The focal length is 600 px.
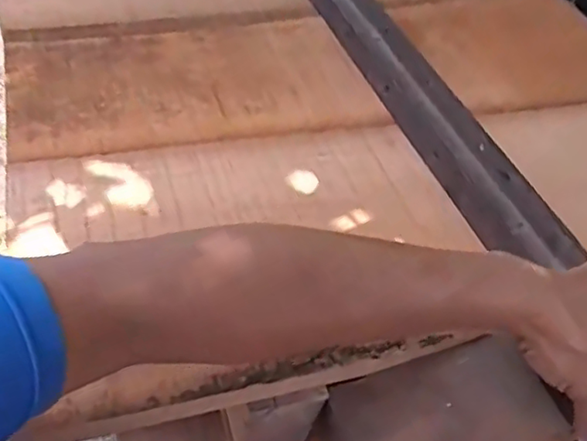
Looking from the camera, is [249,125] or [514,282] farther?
[249,125]

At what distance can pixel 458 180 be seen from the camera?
524 mm

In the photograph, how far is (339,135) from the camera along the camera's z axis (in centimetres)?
56.7

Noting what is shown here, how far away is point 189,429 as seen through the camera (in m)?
0.503

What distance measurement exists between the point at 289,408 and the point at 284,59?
38.9 centimetres

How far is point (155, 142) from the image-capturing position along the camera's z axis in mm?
525

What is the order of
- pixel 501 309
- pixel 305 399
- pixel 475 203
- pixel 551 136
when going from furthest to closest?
pixel 551 136 > pixel 475 203 > pixel 305 399 > pixel 501 309

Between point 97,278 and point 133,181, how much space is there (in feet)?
0.729

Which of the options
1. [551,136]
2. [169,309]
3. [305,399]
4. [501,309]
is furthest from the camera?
[551,136]

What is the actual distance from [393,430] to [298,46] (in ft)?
1.436

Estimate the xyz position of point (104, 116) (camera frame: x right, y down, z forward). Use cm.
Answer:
(-17.1, -9.2, 54.2)

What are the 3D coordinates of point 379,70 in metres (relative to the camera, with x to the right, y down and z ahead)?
(0.086, -0.149, 0.615)

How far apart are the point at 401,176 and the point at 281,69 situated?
0.186 metres

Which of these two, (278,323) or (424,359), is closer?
(278,323)

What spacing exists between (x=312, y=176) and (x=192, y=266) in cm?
25.0

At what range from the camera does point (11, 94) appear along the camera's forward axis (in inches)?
22.10

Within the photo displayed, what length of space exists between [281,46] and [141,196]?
0.873ft

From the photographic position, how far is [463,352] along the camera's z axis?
16.20 inches

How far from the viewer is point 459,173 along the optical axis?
52.9cm

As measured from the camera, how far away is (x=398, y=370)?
0.408 m

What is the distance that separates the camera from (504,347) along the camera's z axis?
40.6 cm

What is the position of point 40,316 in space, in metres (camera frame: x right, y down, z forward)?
(-0.112, 0.043, 0.259)

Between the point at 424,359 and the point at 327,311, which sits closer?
the point at 327,311
